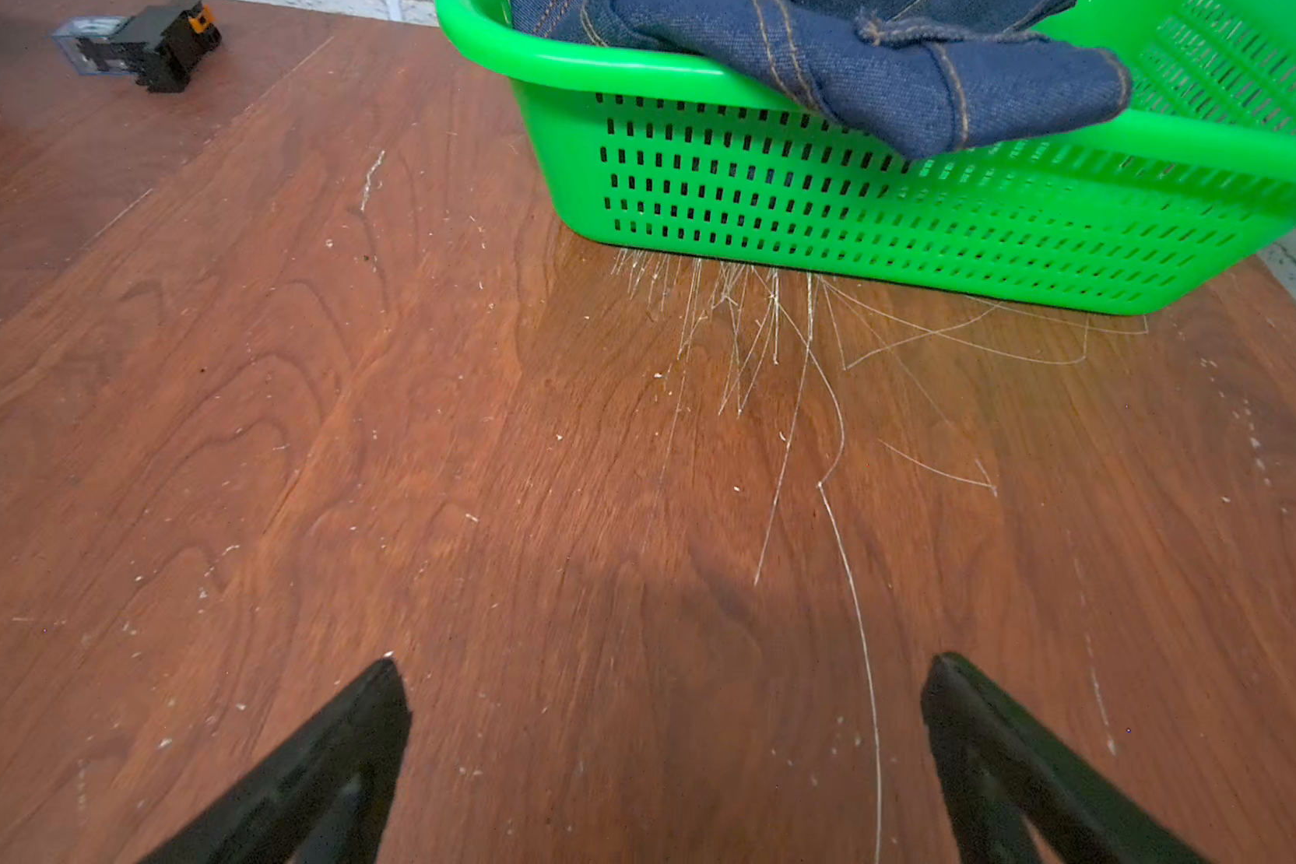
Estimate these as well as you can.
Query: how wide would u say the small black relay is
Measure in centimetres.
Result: 4.7 centimetres.
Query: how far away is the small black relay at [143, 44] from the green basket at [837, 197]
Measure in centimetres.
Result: 40.5 centimetres.
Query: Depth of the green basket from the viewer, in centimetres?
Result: 20.7 centimetres.
